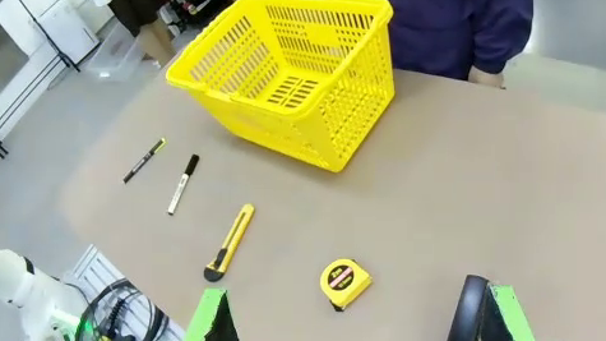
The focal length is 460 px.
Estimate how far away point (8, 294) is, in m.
0.740
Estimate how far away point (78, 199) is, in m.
0.963
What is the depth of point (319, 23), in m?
0.807
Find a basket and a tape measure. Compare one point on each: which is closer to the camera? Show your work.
Basket: pixel (291, 68), depth ≈ 95.4 cm
Tape measure: pixel (345, 279), depth ≈ 61.2 cm
Depths: 61.2 < 95.4
Closer to the camera: tape measure
